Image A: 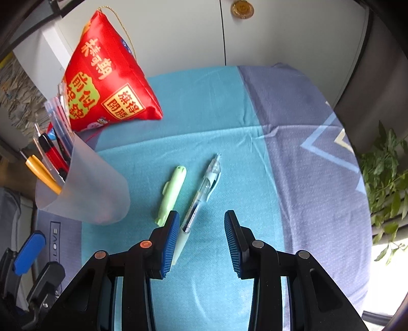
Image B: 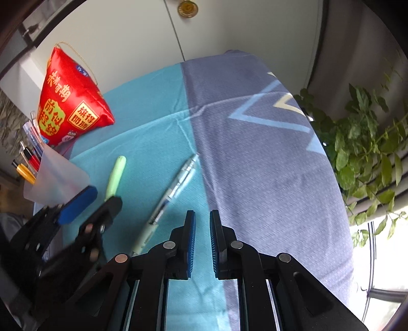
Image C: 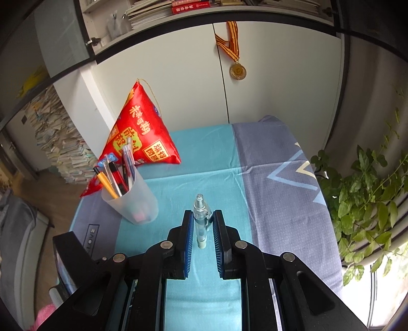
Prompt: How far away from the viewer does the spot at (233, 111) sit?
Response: About 60.6 cm.

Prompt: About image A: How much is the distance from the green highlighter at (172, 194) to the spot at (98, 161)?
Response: About 8.2 cm.

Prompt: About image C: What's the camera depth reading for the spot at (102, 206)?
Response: About 31.9 cm.

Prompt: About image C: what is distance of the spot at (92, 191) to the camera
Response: About 35.3 cm.

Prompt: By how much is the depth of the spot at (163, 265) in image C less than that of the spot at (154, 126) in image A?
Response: 14.3 cm.

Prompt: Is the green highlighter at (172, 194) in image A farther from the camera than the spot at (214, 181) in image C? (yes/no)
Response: No.

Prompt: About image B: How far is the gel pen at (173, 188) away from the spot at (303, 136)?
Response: About 16.7 cm.

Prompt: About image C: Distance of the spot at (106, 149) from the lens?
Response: About 30.9 cm.

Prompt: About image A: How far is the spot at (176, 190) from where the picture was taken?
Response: About 15.8 cm.

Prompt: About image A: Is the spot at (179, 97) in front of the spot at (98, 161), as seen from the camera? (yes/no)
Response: No.

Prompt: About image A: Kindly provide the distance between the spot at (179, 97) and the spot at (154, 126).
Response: About 6.9 cm.

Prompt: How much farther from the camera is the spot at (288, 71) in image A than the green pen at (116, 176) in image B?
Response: 6.4 cm.

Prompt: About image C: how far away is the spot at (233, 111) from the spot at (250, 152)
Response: About 33.8 cm.

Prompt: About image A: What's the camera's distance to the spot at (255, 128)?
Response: About 18.4 cm.

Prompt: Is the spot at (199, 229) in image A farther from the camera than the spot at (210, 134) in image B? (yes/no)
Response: No.

